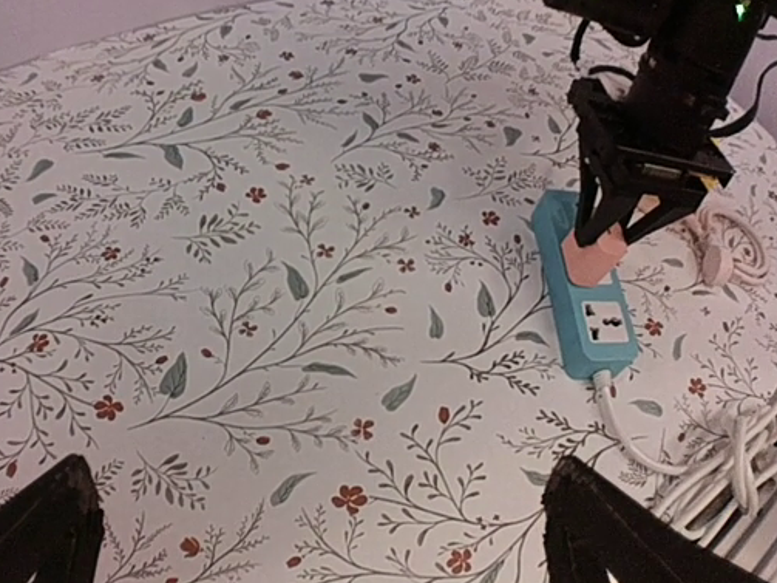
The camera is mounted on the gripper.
<question>How far ahead of your fingertips is the blue power strip, counting only the way the gripper faces? Answer in mm. Roughly is fine. Write numbers in words.</question>
<answer>two hundred two millimetres</answer>
<question>Is the pink plug beyond where the jaws end up after a 140 millimetres advance along their pointing direction? True or false?</question>
<answer>true</answer>
<question>The blue power strip sideways from the fingers: how far? Answer in mm. Roughly is fine. Write numbers in words.</question>
<answer>right one hundred ninety-three millimetres</answer>
